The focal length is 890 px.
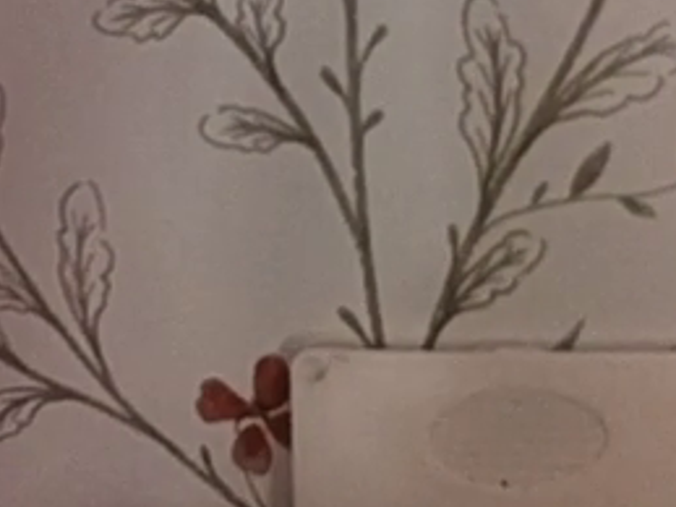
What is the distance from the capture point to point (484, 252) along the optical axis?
0.305ft

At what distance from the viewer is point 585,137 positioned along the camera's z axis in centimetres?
8.8

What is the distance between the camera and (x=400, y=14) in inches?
3.54

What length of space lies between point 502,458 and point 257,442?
0.093ft

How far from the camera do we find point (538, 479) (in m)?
0.10

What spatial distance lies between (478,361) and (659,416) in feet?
0.07

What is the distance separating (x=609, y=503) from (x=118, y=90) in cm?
7.2

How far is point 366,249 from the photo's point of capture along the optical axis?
96 mm

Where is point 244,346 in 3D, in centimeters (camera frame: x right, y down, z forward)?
(-1.1, 1.1, 10.1)

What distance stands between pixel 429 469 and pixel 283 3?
0.05m

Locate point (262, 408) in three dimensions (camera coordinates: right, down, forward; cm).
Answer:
(-0.9, 1.8, 10.2)

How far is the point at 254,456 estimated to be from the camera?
4.07 inches

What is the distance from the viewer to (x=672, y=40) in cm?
8.4

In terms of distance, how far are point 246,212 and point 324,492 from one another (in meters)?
0.03

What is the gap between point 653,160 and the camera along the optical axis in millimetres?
87

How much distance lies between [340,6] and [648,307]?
0.05 metres

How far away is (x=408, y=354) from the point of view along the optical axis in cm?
9.5

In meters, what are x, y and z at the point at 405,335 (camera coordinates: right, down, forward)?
(0.007, 0.009, 0.097)
